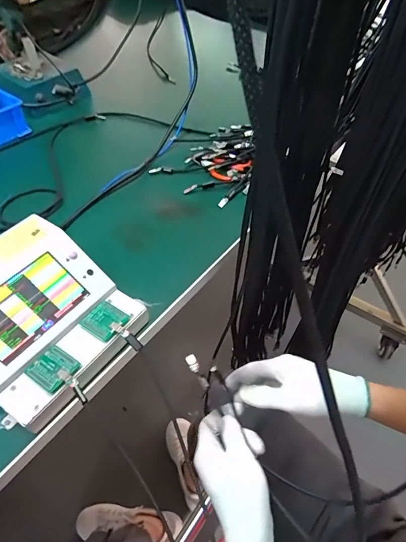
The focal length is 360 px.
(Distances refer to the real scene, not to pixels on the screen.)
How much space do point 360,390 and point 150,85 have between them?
106.4 centimetres

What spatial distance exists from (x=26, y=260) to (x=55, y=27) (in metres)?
0.890

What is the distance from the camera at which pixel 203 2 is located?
1119mm

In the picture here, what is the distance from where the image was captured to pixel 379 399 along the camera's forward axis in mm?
369

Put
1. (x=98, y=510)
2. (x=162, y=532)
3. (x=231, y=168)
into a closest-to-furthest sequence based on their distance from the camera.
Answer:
(x=231, y=168) < (x=162, y=532) < (x=98, y=510)

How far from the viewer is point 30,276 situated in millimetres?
389

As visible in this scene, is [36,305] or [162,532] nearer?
[36,305]

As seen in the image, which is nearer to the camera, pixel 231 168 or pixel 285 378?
pixel 285 378

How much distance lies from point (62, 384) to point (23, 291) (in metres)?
0.107

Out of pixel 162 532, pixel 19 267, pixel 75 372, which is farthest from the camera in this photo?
pixel 162 532

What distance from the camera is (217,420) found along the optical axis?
373mm

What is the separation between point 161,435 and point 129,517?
30.4cm

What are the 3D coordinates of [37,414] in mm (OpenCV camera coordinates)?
(-156, 139, 331)

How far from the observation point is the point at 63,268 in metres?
0.407

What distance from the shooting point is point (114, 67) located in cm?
111.9

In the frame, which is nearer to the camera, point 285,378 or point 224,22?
point 285,378

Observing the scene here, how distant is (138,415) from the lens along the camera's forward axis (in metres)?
1.093

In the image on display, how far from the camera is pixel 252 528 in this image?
0.950 feet

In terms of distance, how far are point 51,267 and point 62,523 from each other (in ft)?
2.486

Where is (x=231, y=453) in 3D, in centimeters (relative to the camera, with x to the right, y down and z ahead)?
(2.9, 19.1, 34.6)

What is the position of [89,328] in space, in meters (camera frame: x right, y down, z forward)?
(-0.121, 0.066, 0.388)

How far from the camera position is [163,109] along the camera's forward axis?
120.3cm

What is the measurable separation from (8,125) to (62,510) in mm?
855
